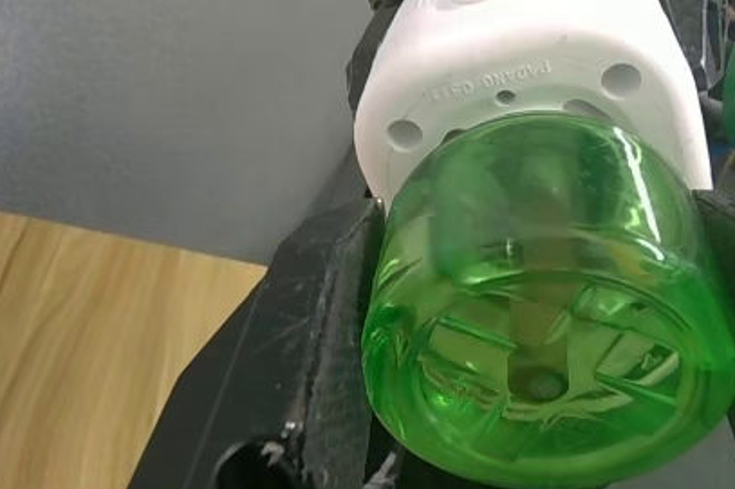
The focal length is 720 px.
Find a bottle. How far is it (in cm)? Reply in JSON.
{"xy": [542, 304], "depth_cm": 7.8}
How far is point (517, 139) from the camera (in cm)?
9.4
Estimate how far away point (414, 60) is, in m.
0.104
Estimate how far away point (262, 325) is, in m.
0.069
